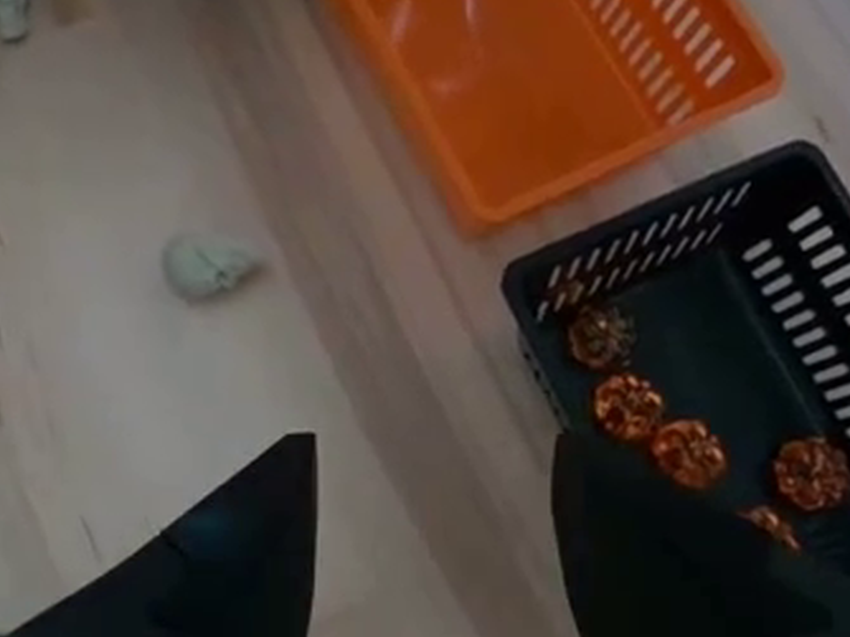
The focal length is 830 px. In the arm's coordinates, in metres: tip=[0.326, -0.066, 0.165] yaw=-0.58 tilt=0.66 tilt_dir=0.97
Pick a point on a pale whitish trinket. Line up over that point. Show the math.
Pale whitish trinket: pixel (211, 262)
Where the gripper would land: (371, 539)
Gap right in the image ~ -0.055 m
Gap up in the image ~ 0.092 m
Image right, in the arm's axes = (cos(yaw), sin(yaw)) = (cos(-0.58), sin(-0.58)) = (0.836, -0.548)
Image up, in the arm's axes = (-sin(yaw), cos(yaw)) = (0.548, 0.836)
Move = gap right * image right + gap up * image up = -0.055 * (0.836, -0.548) + 0.092 * (0.548, 0.836) = (0.004, 0.107) m
Target = tip + move = (0.326, -0.066) + (0.004, 0.107) = (0.330, 0.041) m
Distance to move = sqrt(0.004**2 + 0.107**2) = 0.107 m
Lined up already (within 0.02 m)? 0.107 >= 0.02, so no
